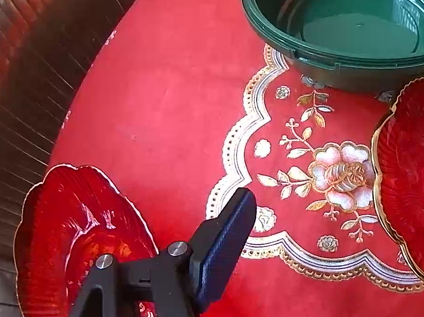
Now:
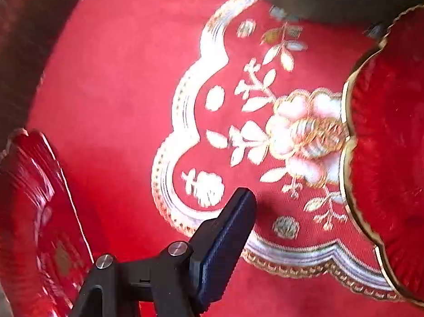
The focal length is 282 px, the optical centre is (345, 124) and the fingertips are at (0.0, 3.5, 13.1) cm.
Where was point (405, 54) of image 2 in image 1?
[410, 114]
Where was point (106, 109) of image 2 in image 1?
[152, 153]
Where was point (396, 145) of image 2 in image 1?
[408, 179]
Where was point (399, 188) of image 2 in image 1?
[411, 208]
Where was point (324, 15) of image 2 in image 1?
[346, 86]
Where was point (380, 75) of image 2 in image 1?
[394, 130]
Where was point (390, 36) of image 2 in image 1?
[399, 102]
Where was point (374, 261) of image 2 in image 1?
[396, 262]
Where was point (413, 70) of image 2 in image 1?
[415, 125]
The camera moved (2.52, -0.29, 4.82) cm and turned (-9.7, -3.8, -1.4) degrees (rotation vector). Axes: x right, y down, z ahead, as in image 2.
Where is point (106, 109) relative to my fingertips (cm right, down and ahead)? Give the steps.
Match in image 1: (152, 153)
Lens distortion: too large to triangulate
Depth: about 13.4 cm
Right of the camera: about -15.6 cm
Down from the camera: about -0.9 cm
From the fingertips = (right, down, depth) - fingertips = (-15.6, -0.9, 13.4) - (0.0, 3.5, 13.1) = (-15.6, -4.4, 0.3) cm
Is that point where the fingertips would close? no
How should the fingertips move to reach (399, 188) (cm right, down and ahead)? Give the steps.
Match in image 1: (411, 208)
Lens distortion: small
With the camera's turn undone = (411, 208) rotated by (9.7, 3.8, 1.4) degrees = (427, 161)
Shift in x = 427 - 399 = 28 px
Pixels from centre = 427 - 345 = 82 px
Depth = (focal length * move right - pixels from centre * move ahead) / shift = (282 * 2.52 - 82 * 4.82) / 28 = (710.64 - 395.24) / 28 = 315.4 / 28 = 11.3 cm
Right of the camera = (x - centre x) * depth / focal length = (399 - 345) * 11.3 / 282 = 2.2 cm
Down from the camera = (y - centre y) * depth / focal length = (188 - 124) * 11.3 / 282 = 2.6 cm
From the fingertips = (right, down, depth) - fingertips = (2.2, 2.6, 11.3) - (0.0, 3.5, 13.1) = (2.2, -0.9, -1.8) cm
Is that point where the fingertips would close? maybe
